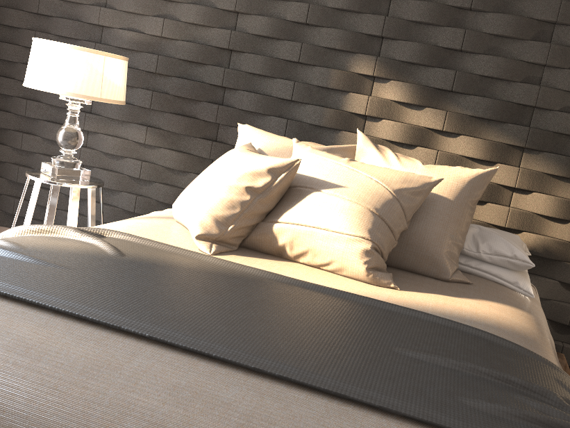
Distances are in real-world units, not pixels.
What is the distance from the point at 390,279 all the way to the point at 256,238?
51 centimetres

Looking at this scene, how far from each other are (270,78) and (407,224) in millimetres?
1339

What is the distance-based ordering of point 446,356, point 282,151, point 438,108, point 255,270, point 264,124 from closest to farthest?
1. point 446,356
2. point 255,270
3. point 282,151
4. point 438,108
5. point 264,124

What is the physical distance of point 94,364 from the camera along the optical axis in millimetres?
1287

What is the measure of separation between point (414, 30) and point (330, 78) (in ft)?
1.56

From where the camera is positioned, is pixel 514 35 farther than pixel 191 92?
No

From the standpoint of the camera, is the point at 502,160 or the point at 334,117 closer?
the point at 502,160

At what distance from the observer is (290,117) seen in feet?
10.7

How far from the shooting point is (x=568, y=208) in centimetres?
284

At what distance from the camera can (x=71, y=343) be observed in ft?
4.40

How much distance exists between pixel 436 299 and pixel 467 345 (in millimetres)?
444

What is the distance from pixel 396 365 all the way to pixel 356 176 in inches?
37.8

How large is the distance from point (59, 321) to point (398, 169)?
1497 millimetres

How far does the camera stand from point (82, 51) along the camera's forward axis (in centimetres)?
282

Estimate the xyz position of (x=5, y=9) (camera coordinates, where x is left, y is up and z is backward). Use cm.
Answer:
(162, 119, -367)

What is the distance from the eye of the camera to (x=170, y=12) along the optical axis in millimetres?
3403

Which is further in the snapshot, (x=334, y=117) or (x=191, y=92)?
(x=191, y=92)

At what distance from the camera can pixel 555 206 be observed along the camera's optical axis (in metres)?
2.84

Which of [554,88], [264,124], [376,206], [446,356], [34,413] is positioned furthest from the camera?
[264,124]

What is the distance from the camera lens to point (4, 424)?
3.96 ft

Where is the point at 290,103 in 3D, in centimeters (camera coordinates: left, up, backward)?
(-3, 58, -325)

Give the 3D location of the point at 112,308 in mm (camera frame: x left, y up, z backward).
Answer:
(402, -222, -1466)

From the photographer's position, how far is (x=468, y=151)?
2.95 metres
